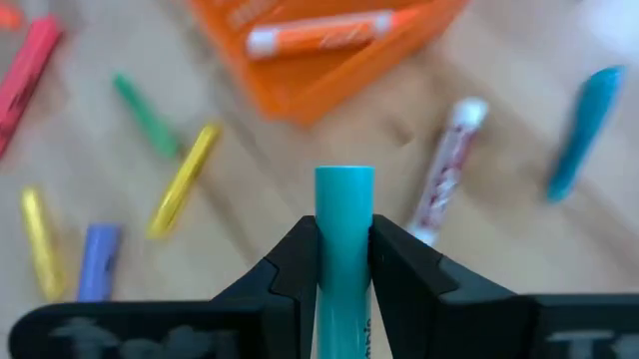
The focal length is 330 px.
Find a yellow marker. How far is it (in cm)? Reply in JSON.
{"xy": [174, 199], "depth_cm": 21.7}
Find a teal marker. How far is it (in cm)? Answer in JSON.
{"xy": [344, 182], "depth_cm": 9.9}
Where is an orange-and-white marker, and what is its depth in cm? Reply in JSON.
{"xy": [342, 31], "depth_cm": 21.1}
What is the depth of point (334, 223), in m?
0.099
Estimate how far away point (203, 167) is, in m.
0.228
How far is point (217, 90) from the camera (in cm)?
23.8
